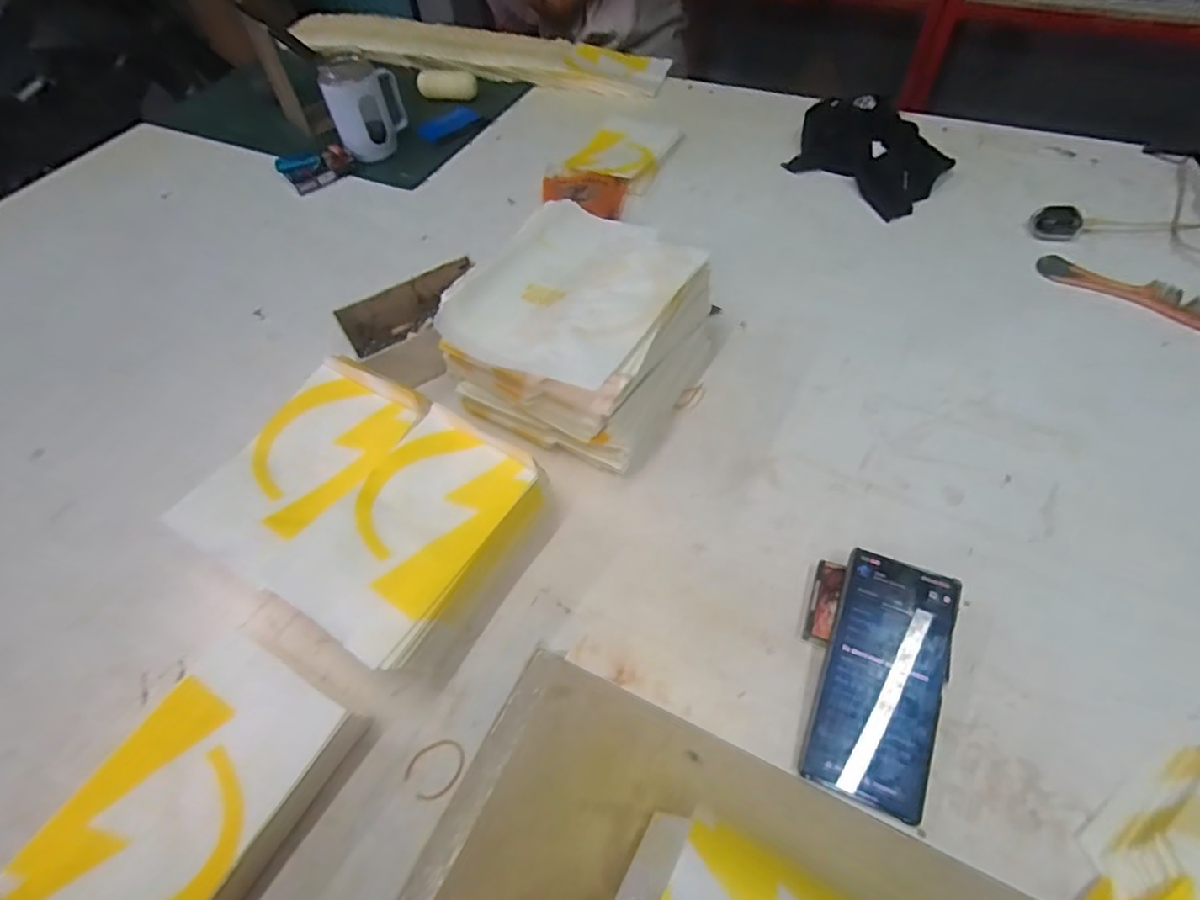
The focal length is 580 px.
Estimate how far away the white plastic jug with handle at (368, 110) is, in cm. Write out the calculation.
Opposite edges: (346, 57), (383, 161)
Real size across the line of sight: about 16.3 cm
Size in pixels = sqrt((383 - 346)^2 + (161 - 57)^2) = 110 px
Depth = focal length * real size / size in pixels = 580 * 16.3 / 110 = 85.9 cm
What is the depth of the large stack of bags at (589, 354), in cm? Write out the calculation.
Opposite edges: (452, 284), (695, 382)
Real size across the line of sight: about 25.2 cm
Size in pixels = sqrt((695 - 452)^2 + (382 - 284)^2) = 262 px
Depth = focal length * real size / size in pixels = 580 * 25.2 / 262 = 55.8 cm
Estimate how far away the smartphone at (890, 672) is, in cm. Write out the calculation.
Opposite edges: (917, 567), (860, 804)
Real size across the line of sight: about 16.7 cm
Size in pixels = sqrt((917 - 860)^2 + (804 - 567)^2) = 244 px
Depth = focal length * real size / size in pixels = 580 * 16.7 / 244 = 39.7 cm
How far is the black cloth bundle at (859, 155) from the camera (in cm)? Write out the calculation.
Opposite edges: (804, 116), (936, 183)
Real size across the line of sight: about 19.7 cm
Size in pixels = sqrt((936 - 804)^2 + (183 - 116)^2) = 148 px
Depth = focal length * real size / size in pixels = 580 * 19.7 / 148 = 77.2 cm
